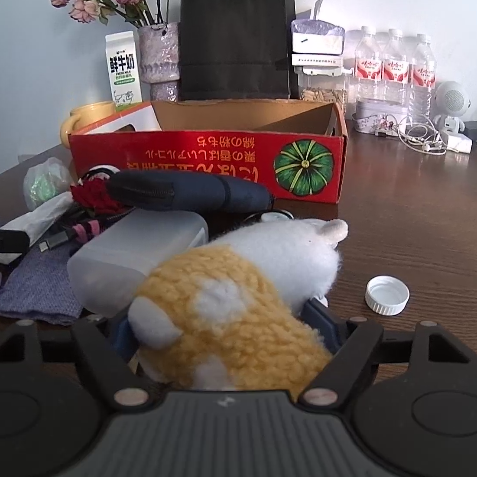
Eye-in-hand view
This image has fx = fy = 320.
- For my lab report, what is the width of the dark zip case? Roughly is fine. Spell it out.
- three centimetres
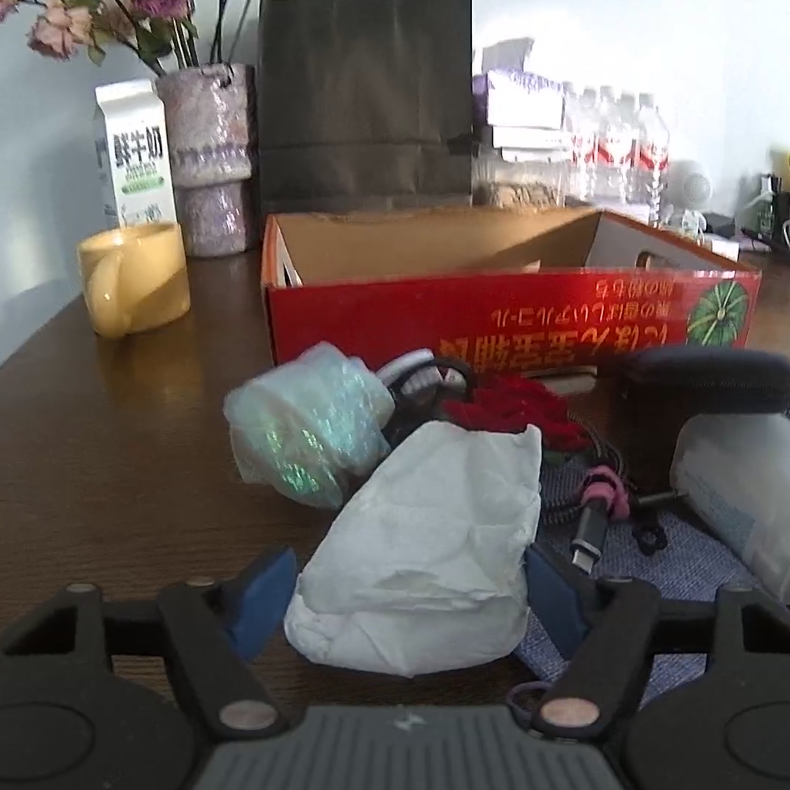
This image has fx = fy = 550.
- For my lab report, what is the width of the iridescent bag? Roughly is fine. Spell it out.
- seven centimetres
